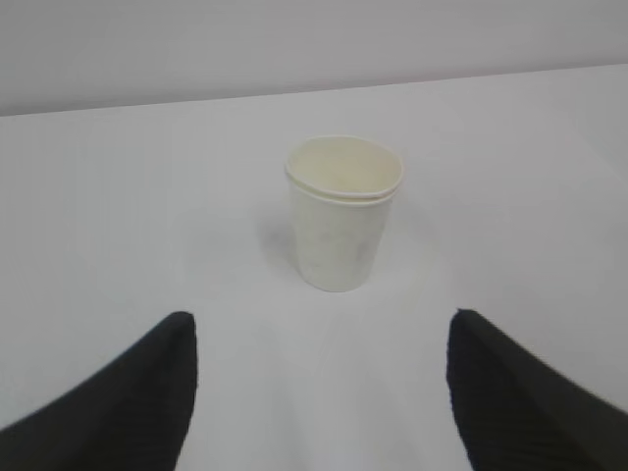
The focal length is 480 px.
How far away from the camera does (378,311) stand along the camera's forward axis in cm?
32.0

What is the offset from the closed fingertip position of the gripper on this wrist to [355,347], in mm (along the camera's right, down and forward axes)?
(23, 47, 176)

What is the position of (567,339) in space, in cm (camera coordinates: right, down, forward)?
(16.0, 7.5, 30.7)

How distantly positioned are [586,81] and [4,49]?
677mm

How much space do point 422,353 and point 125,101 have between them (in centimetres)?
44.4

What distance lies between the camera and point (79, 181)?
423 mm

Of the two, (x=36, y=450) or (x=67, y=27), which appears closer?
(x=36, y=450)

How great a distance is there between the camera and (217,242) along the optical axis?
367 millimetres

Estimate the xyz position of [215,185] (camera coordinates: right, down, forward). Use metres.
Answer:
(-0.087, -0.030, 0.425)

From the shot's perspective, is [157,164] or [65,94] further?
[65,94]

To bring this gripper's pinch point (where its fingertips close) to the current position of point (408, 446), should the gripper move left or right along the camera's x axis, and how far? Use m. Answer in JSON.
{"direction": "right", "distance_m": 0.046}

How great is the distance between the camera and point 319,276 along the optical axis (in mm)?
327

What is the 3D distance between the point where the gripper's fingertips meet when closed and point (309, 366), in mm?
173

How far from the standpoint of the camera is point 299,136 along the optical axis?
1.632ft

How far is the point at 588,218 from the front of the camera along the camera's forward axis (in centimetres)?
40.6

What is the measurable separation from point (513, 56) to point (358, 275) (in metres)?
0.486

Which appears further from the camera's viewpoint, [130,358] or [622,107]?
[622,107]

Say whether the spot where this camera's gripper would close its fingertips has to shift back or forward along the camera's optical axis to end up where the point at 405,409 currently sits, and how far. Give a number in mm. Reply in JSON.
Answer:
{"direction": "forward", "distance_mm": 145}

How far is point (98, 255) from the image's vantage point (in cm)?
35.1

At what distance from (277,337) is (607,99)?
527mm

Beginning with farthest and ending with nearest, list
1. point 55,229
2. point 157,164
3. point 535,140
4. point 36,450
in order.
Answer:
point 535,140 > point 157,164 > point 55,229 > point 36,450

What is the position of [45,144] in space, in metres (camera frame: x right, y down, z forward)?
(-0.258, -0.072, 0.467)

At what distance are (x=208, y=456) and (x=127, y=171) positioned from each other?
0.279 m

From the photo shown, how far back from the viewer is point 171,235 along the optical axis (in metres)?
0.371

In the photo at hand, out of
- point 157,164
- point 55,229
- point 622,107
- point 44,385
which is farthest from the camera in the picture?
point 622,107

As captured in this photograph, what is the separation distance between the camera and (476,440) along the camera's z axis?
0.339ft

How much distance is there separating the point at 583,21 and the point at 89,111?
632 mm
